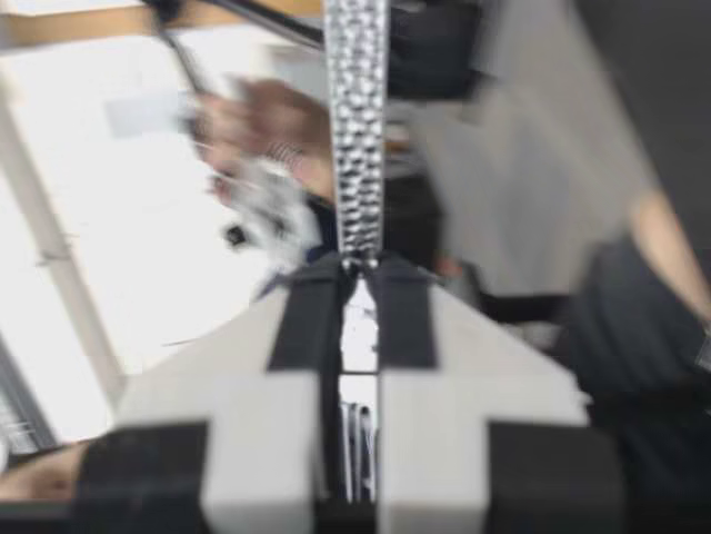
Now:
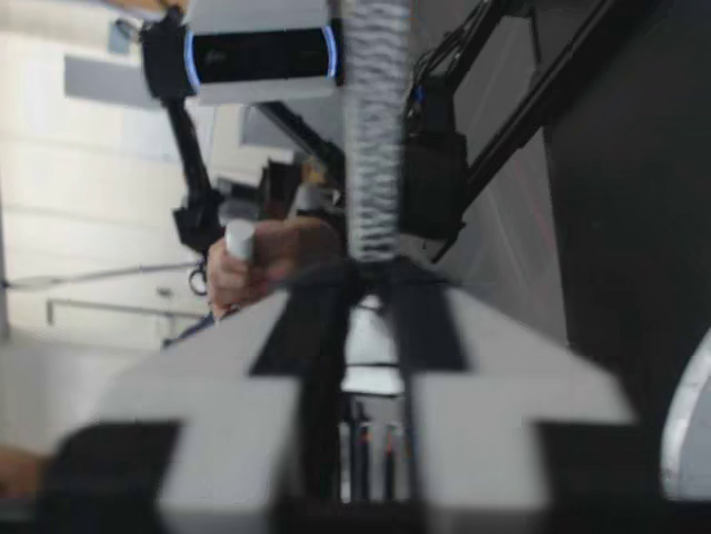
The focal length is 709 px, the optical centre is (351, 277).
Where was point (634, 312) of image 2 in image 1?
[657, 47]
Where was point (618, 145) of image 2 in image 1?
out of view
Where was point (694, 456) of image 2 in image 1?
out of view
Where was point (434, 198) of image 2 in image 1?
[436, 60]
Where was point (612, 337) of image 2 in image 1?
[643, 88]
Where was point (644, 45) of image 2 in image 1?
out of view
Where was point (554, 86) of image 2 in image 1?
out of view
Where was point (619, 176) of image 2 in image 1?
out of view
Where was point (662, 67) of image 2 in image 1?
out of view
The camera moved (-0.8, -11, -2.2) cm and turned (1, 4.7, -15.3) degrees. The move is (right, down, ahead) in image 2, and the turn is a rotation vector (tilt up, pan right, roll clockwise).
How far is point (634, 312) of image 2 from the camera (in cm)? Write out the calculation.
Match in image 1: (657, 47)
Lens distortion: small
Corrected for the turn = (657, 47) rotated by (-1, -4.7, 15.3) degrees = (635, 146)
Shift in y = 146 - 312 = -166 px
Pixels from centre = 146 - 277 = -131 px
Depth = (focal length · move down - pixels from centre · move ahead) / shift = (709 · (-11) - (-131) · (-2.2)) / (-166) = (-7799 - 288.2) / (-166) = -8087.2 / (-166) = 48.7 cm
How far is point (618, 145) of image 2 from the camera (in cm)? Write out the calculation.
Match in image 1: out of view, so can't triangulate
Estimated depth ≈ 52.6 cm
